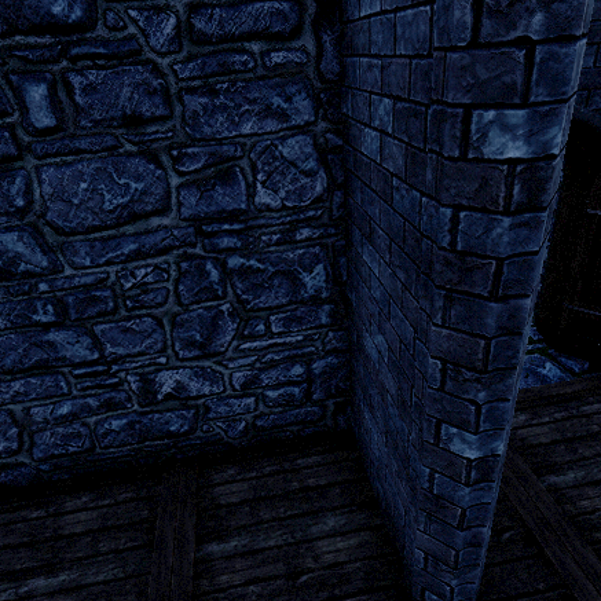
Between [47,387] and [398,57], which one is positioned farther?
[47,387]

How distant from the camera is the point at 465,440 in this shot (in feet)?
7.42

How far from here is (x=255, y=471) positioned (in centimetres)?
433

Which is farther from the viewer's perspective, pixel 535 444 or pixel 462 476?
pixel 535 444

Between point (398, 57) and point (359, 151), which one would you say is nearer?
point (398, 57)

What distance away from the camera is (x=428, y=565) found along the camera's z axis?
9.60 feet

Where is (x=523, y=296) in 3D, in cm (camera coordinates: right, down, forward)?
(91, -2, 184)

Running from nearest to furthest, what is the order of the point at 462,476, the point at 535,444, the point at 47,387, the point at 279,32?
the point at 462,476 < the point at 279,32 < the point at 47,387 < the point at 535,444

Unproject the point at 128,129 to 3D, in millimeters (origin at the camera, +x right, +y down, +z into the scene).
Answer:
(-1178, -1173, 2901)

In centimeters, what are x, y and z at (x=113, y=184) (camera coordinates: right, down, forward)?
(-134, -84, 306)

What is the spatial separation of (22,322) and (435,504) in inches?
128

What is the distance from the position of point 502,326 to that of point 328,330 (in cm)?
219

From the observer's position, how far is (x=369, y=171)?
269 centimetres

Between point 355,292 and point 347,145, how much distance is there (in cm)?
114

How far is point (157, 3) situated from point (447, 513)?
3475 mm

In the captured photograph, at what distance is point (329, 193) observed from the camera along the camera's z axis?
3366 mm

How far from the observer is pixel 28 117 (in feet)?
9.06

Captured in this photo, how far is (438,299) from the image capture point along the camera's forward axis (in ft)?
6.46

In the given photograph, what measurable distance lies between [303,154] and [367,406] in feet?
6.89

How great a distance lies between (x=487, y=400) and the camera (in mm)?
2116

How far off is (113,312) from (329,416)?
2310mm

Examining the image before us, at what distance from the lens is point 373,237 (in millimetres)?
2827

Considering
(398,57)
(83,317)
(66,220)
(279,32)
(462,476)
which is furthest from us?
(83,317)
